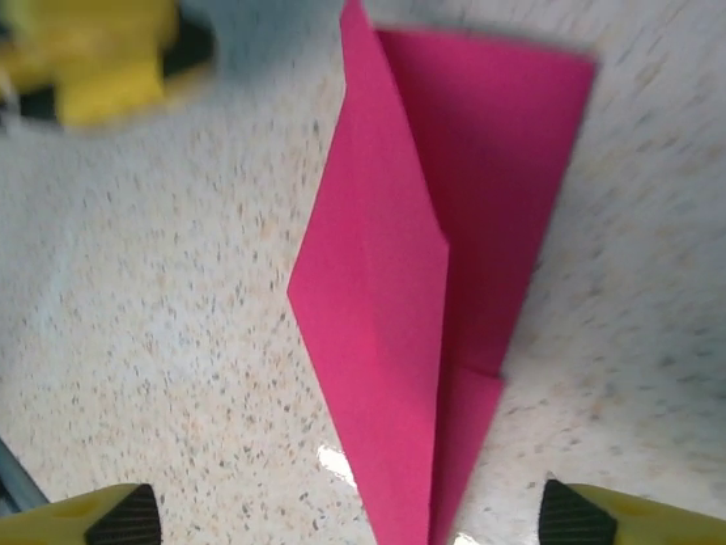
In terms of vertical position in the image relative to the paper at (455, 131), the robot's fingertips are further down.
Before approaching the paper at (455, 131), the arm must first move 36 mm right and 53 mm up.
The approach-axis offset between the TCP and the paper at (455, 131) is 114 mm.
